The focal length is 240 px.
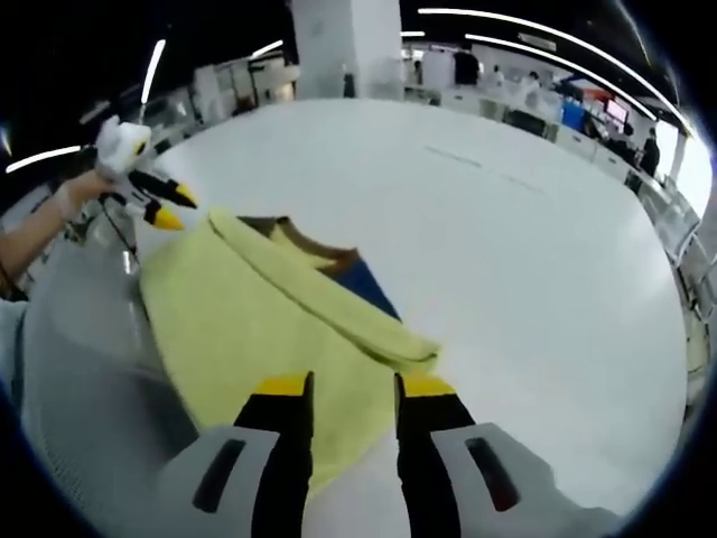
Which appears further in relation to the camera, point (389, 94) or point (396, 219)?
point (389, 94)

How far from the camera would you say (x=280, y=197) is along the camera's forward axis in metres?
0.352

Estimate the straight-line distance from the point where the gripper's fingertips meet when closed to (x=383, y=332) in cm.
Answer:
5.2

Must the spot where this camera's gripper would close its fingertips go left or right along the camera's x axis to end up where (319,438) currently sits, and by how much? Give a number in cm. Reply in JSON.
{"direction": "left", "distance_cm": 3.4}

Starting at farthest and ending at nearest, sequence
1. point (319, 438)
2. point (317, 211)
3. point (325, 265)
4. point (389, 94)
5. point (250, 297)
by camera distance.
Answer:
point (389, 94)
point (317, 211)
point (325, 265)
point (250, 297)
point (319, 438)

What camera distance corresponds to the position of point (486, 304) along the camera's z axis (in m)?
0.193

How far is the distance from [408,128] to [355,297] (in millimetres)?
581

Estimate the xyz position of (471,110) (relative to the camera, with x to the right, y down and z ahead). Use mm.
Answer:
(1101, -1504, 1688)

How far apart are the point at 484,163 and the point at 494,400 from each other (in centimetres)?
44.5

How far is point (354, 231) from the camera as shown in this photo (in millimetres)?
277

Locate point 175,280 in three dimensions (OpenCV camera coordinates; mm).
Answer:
(-224, 15, 236)

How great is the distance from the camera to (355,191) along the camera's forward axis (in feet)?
1.117

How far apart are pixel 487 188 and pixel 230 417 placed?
1.440 feet

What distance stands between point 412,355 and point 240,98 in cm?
637.3

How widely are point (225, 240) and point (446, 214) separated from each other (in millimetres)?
292

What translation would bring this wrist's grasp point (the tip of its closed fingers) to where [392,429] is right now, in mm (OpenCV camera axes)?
(14, 53, 5)

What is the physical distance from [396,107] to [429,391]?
106.7 cm

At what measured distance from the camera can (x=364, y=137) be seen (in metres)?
0.528

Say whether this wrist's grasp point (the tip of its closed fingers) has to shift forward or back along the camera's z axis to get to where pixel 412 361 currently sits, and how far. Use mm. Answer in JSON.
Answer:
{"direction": "forward", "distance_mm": 32}

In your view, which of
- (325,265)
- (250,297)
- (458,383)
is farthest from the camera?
(325,265)

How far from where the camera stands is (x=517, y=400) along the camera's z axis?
0.428 ft

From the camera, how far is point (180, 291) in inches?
8.77

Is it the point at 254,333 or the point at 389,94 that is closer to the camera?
the point at 254,333

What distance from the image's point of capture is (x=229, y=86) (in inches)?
147.48

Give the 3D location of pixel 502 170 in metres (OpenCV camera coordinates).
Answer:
(0.294, -0.196, 0.379)

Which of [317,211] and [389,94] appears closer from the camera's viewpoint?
[317,211]

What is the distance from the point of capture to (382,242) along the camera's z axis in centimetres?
26.0
